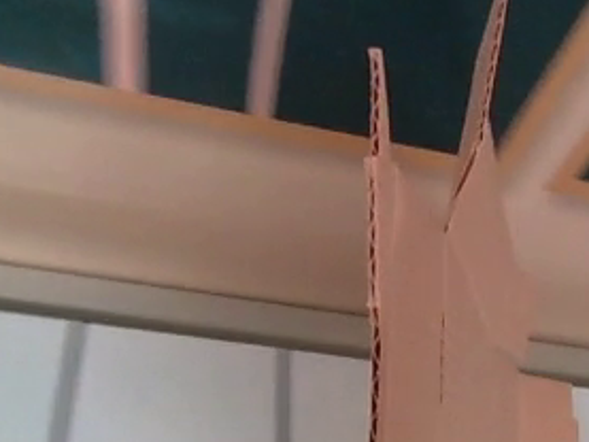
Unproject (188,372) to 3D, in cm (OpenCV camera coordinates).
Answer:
(-5.0, 7.2, 39.9)

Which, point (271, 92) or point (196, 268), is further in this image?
point (196, 268)

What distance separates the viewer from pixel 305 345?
43.0cm

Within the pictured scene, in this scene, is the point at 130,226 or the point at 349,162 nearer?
the point at 349,162

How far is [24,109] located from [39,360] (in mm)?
113

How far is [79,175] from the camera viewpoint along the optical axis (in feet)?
1.254

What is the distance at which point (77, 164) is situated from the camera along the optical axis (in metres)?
0.378

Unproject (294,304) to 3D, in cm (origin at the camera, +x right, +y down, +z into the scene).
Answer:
(0.0, 4.5, 44.9)

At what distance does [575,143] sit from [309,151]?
4.68 inches

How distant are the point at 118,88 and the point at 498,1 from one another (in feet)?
0.502

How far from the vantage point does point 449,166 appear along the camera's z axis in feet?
1.255

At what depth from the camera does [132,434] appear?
1.223 feet

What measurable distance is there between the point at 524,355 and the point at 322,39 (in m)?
0.233

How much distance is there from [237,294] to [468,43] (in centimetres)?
18.4

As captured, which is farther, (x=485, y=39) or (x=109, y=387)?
(x=109, y=387)

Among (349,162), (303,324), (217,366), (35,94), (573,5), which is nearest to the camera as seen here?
(573,5)

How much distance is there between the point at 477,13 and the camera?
0.321 meters

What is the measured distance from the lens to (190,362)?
40.3 cm

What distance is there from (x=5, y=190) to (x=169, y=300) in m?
0.093

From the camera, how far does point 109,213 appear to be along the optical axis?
1.315 feet

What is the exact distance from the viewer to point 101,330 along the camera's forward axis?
15.81 inches

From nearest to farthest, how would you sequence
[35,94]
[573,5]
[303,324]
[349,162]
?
[573,5], [35,94], [349,162], [303,324]

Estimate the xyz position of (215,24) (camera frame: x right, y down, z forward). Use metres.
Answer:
(-0.029, -0.074, 0.325)
